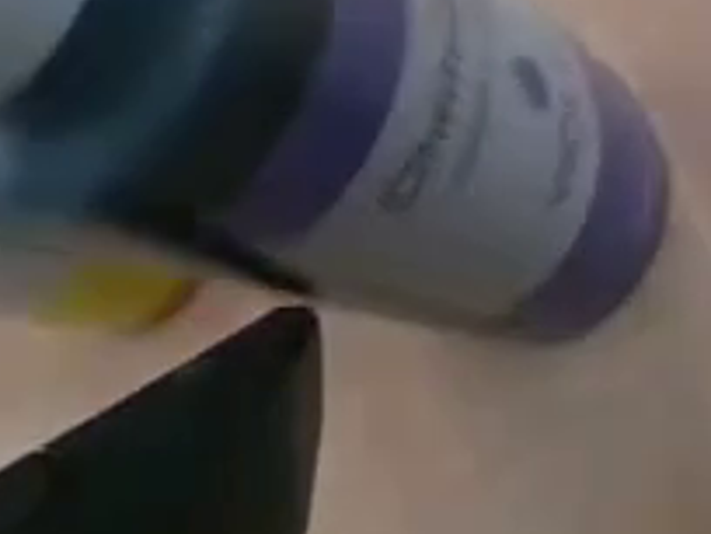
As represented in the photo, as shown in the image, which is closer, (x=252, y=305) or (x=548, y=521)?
(x=548, y=521)

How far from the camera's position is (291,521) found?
9.9cm

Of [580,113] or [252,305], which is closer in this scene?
[580,113]

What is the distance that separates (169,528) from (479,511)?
62mm

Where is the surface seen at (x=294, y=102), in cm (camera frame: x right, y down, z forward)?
(-0.4, -1.2, 8.1)

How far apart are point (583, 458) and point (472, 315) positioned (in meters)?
0.024

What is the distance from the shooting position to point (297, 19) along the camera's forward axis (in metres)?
0.079

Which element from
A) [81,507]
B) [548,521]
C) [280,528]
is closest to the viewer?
[81,507]

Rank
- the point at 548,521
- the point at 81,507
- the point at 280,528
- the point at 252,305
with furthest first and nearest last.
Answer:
the point at 252,305, the point at 548,521, the point at 280,528, the point at 81,507

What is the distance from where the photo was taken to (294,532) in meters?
0.100

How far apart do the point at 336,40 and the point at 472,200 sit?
0.023 meters

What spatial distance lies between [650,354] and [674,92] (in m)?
0.030

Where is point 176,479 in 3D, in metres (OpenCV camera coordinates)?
(-0.011, 0.014, 0.077)

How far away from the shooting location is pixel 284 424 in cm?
9.5

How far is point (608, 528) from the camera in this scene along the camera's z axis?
12.3cm

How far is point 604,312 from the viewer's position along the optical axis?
0.409ft

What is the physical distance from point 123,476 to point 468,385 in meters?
0.066

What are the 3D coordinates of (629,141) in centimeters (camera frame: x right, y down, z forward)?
(2.9, -1.3, 11.8)

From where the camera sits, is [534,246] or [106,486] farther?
[534,246]

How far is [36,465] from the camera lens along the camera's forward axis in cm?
7.7

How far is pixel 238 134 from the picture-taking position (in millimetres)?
80

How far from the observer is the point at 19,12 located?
7.0 centimetres
